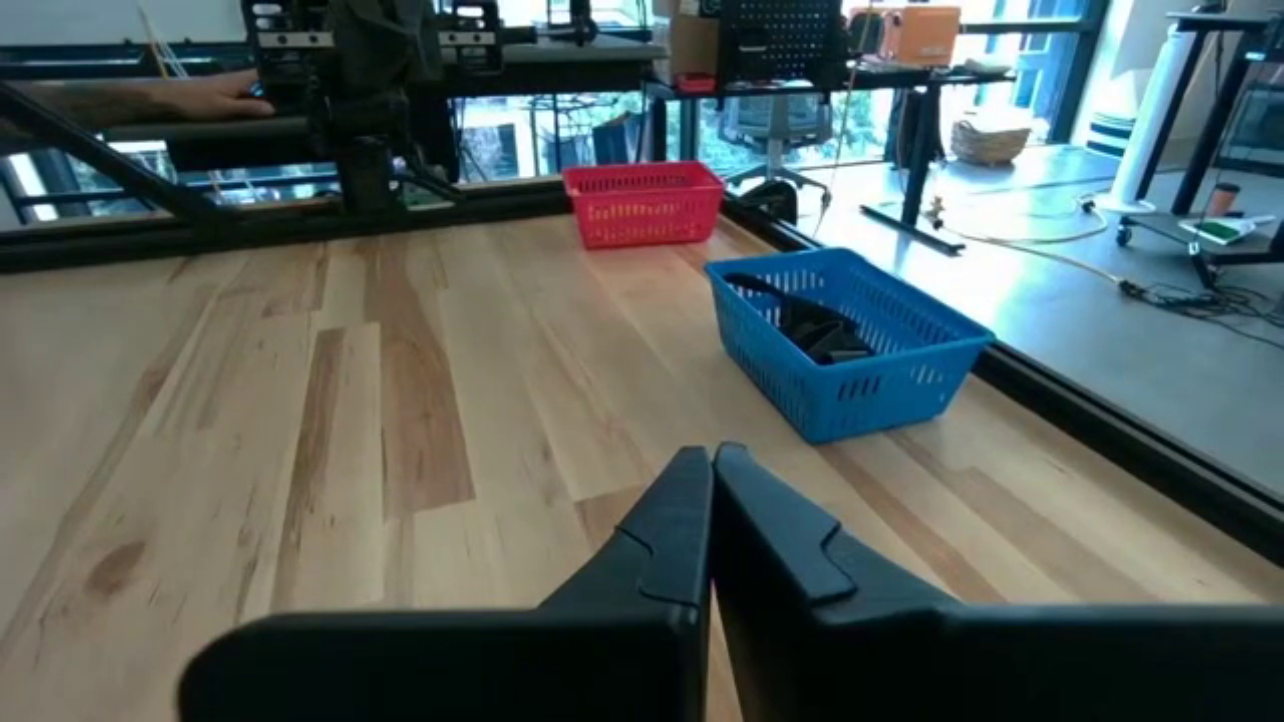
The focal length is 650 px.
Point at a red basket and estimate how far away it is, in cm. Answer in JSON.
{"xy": [649, 203], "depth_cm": 61.1}
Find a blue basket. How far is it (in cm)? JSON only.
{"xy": [889, 390], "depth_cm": 34.1}
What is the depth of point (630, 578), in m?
0.061
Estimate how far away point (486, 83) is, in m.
0.959
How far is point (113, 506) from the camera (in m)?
0.313
